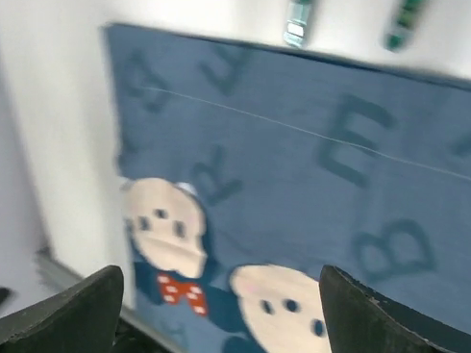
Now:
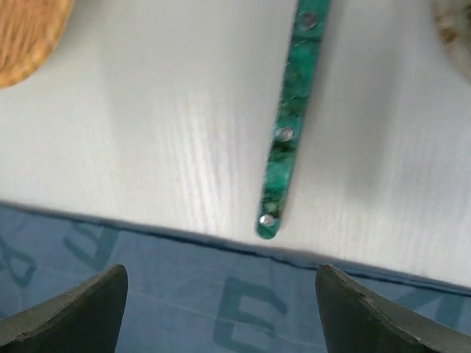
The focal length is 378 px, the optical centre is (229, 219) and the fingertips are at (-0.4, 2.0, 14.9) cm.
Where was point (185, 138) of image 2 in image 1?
out of view
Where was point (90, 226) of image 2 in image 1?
[228, 46]
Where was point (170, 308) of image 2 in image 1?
[283, 128]
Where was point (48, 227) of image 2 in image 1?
[189, 50]
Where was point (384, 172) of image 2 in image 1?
out of view
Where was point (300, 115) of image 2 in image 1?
out of view
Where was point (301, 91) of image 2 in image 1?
out of view
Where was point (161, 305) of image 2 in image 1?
[274, 126]
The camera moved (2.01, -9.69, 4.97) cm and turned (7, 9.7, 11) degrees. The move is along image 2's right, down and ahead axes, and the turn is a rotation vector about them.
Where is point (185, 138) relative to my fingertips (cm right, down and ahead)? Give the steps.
Match in image 1: out of view, so can't triangulate
Estimated depth ≈ 20.1 cm
Right of the camera = (x − centre x) × depth / focal length = (185 − 229) × 20.1 / 378 = -2.3 cm
Down from the camera = (y − centre y) × depth / focal length = (138 − 219) × 20.1 / 378 = -4.3 cm
From the fingertips = (right, down, depth) − fingertips = (-2.3, -4.3, 20.1) − (-0.4, 2.0, 14.9) = (-1.9, -6.3, 5.2) cm
Would the fingertips close on that exact spot? no
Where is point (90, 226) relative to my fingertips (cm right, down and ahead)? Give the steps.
Match in image 1: (228, 46)
Lens distortion: small
With the camera's turn undone = (228, 46) rotated by (-7, -9.7, -11) degrees = (137, 105)
Shift in y = 105 − 226 = -121 px
Pixels from centre = 105 − 219 = -114 px
Depth = (focal length × move down − pixels from centre × move ahead) / shift = (378 × (-9.69) − (-114) × 4.97) / (-121) = (-3662.82 − (-566.58)) / (-121) = -3096.24 / (-121) = 25.6 cm
Right of the camera = (x − centre x) × depth / focal length = (90 − 229) × 25.6 / 378 = -9.4 cm
Down from the camera = (y − centre y) × depth / focal length = (226 − 219) × 25.6 / 378 = 0.5 cm
From the fingertips = (right, down, depth) − fingertips = (-9.4, 0.5, 25.6) − (-0.4, 2.0, 14.9) = (-9.0, -1.5, 10.7) cm
Would the fingertips close on that exact spot? no
